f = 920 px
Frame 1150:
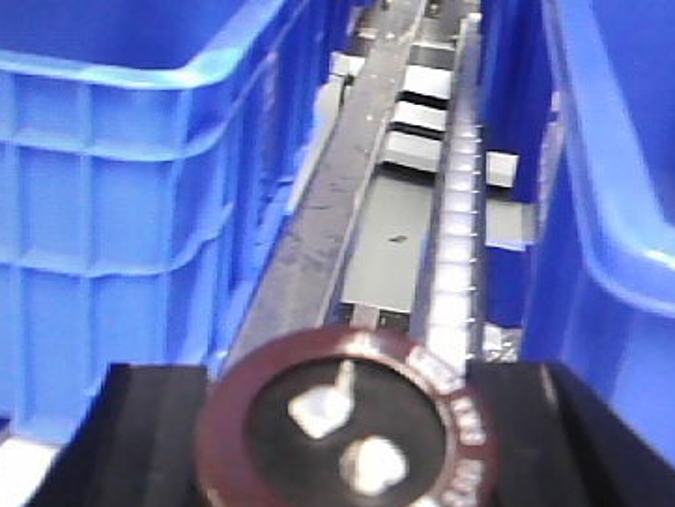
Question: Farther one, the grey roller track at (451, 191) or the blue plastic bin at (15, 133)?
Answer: grey roller track

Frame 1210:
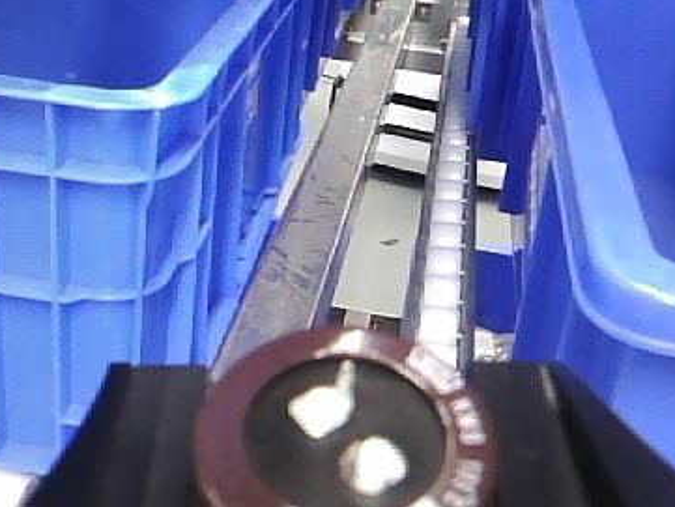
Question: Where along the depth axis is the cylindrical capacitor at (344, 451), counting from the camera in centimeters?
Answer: 8.9

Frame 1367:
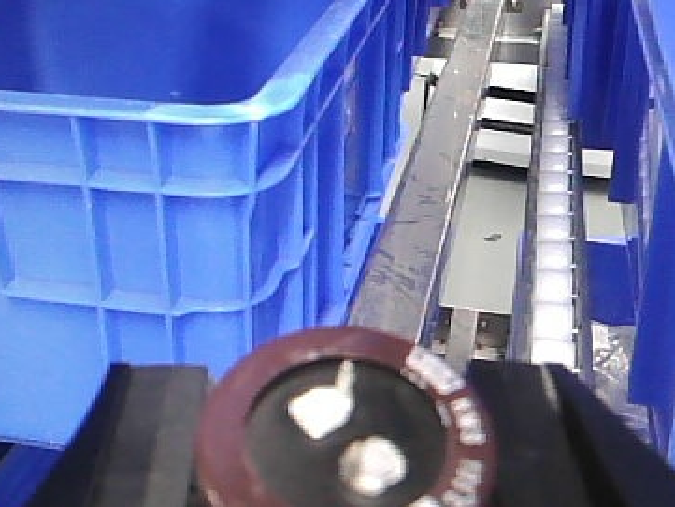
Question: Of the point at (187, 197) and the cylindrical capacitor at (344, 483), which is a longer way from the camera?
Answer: point at (187, 197)

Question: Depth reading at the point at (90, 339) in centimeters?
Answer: 34.7

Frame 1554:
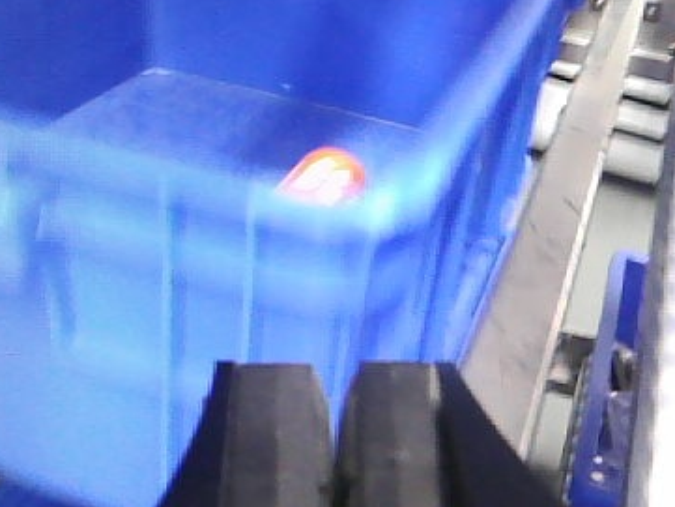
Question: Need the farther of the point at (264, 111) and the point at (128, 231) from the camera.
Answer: point at (264, 111)

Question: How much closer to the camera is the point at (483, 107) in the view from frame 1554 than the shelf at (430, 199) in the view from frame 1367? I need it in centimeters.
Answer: 25.8

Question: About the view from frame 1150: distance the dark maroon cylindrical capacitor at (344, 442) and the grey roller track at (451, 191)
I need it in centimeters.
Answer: 56.2

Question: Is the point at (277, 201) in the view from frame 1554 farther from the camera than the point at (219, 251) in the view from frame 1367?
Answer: nope

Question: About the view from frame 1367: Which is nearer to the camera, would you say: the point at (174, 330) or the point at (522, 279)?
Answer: point at (174, 330)

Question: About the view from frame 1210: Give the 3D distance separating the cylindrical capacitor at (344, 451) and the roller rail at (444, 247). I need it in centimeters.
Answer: 49.6

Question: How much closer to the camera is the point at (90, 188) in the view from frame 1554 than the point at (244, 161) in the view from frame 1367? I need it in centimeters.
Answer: 4.8

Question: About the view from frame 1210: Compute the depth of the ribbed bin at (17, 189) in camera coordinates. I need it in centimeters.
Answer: 30.6

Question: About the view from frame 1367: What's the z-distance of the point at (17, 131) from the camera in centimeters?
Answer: 30.2

